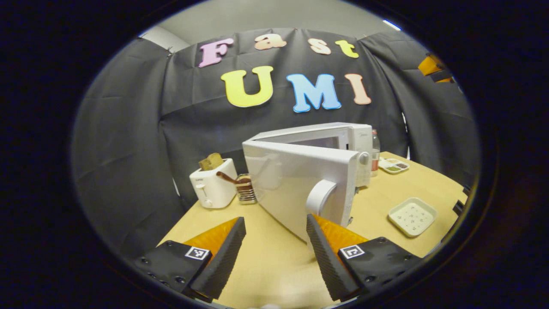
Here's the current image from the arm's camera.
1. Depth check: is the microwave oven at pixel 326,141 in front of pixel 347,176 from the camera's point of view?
no
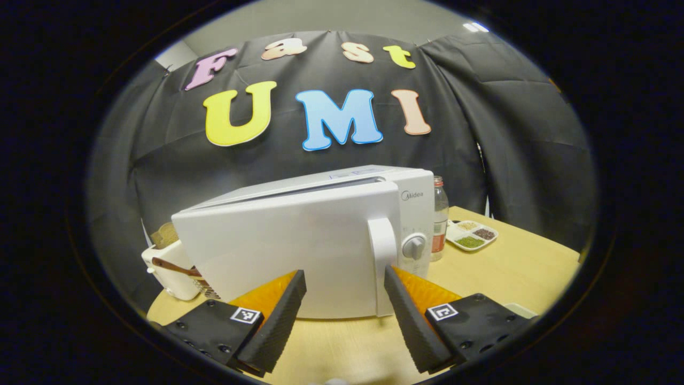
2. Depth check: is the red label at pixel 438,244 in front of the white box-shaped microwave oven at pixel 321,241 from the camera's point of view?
no
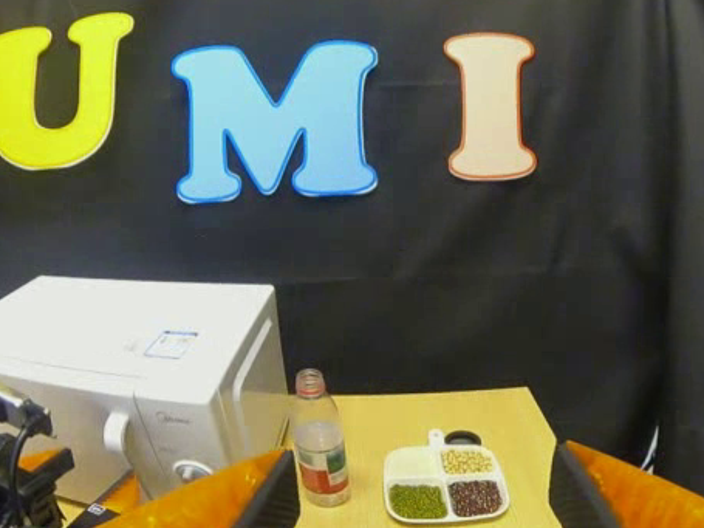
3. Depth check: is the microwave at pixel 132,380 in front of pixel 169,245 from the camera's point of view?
yes
